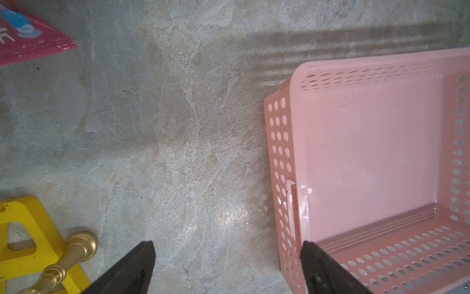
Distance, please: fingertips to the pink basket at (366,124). ~266 mm.
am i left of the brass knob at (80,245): No.
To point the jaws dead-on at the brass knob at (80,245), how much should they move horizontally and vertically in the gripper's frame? Left by 152 mm, down by 66 mm.
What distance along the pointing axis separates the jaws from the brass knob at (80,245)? ~49 mm.
